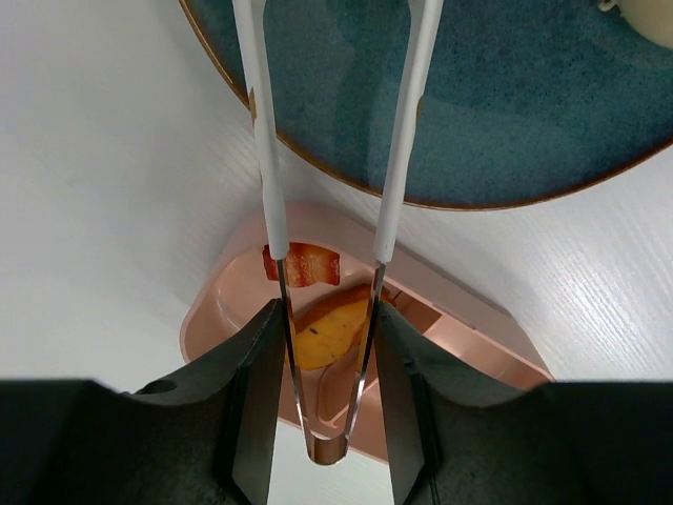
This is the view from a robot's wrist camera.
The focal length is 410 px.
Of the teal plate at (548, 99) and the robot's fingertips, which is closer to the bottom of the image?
The robot's fingertips
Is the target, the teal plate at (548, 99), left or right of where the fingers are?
Right
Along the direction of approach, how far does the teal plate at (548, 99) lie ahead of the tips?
65 mm
